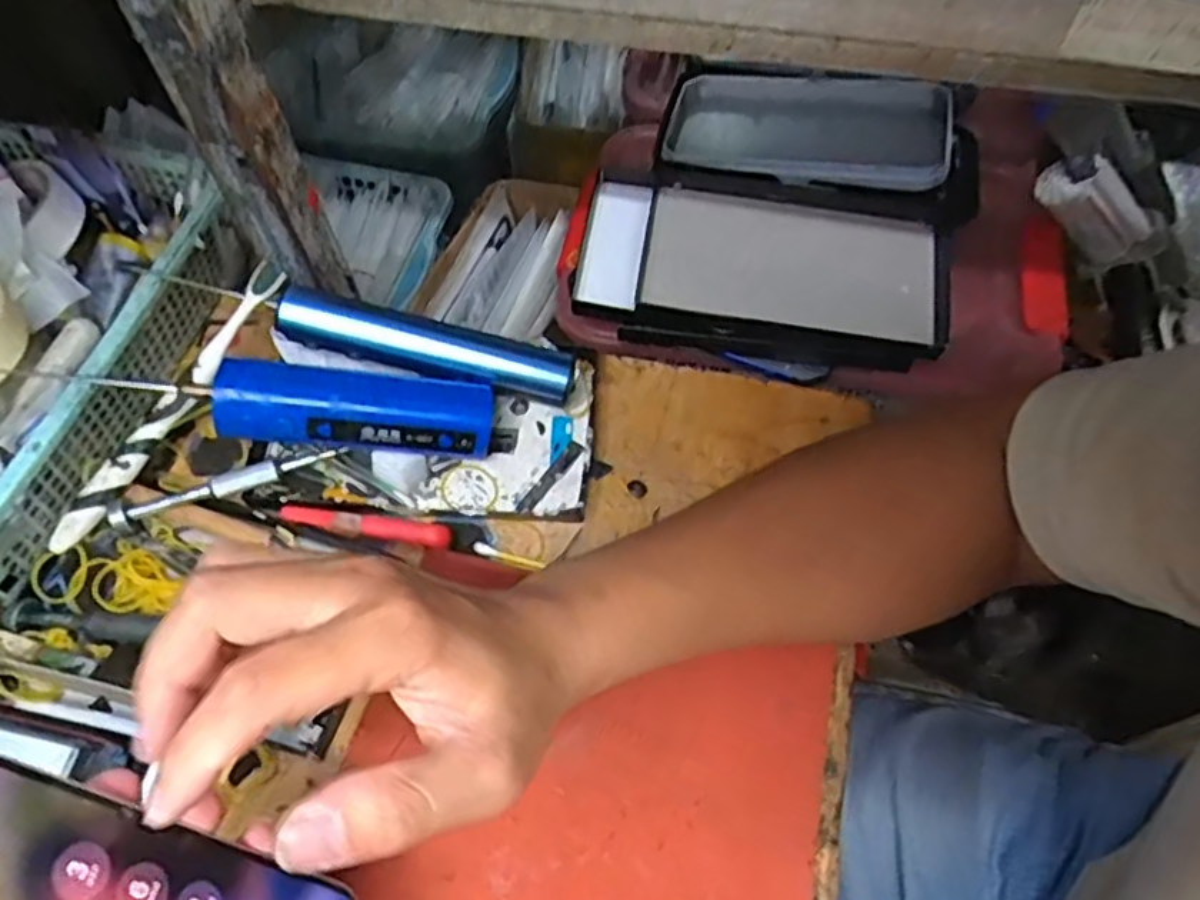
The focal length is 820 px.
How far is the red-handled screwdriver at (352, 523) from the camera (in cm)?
41.5
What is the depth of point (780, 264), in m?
0.481
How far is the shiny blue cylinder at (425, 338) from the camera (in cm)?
43.7
